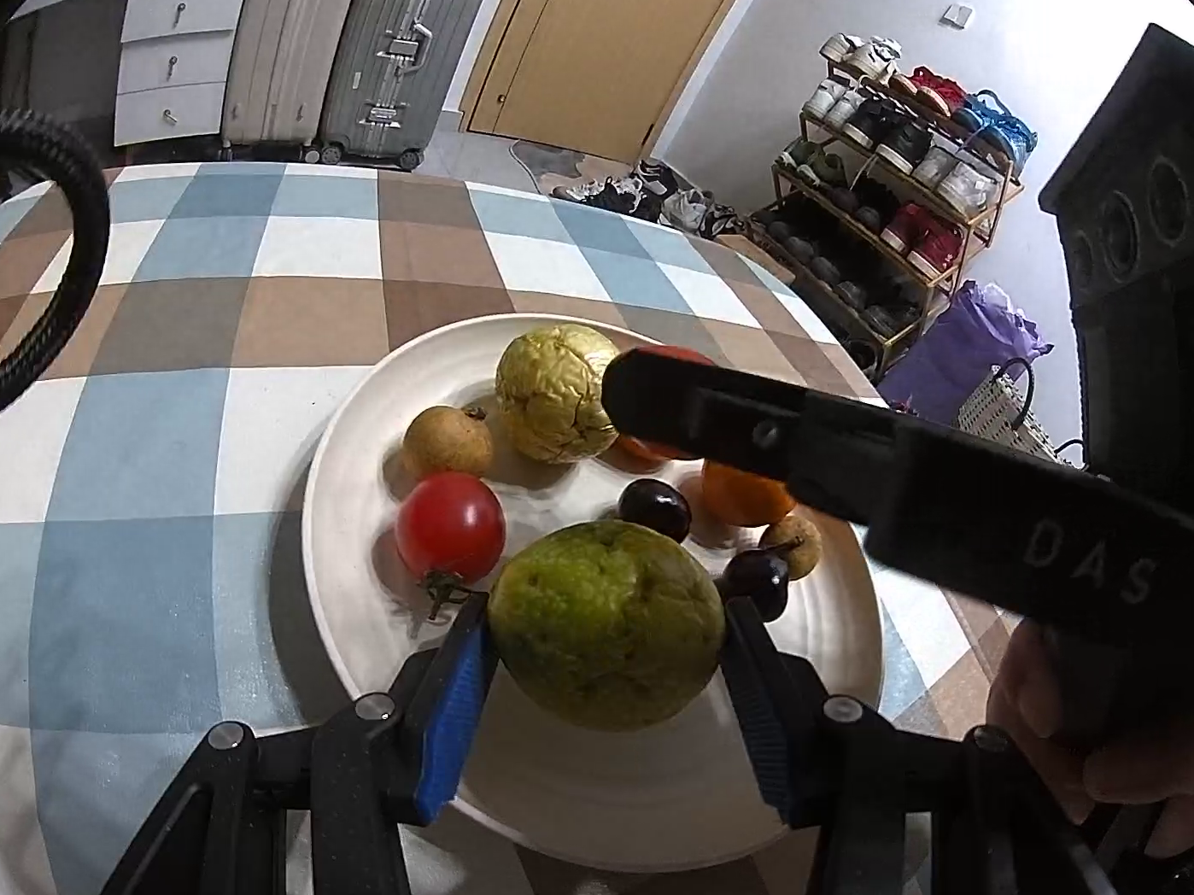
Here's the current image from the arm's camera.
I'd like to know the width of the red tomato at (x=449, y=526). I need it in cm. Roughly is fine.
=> About 3 centimeters.
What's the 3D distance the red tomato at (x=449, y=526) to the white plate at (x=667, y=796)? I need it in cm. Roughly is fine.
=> About 10 centimeters.
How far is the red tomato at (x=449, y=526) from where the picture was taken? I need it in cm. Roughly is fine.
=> About 14 centimeters.
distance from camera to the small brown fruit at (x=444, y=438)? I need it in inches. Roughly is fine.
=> About 6 inches.
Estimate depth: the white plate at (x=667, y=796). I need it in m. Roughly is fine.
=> About 0.14 meters.
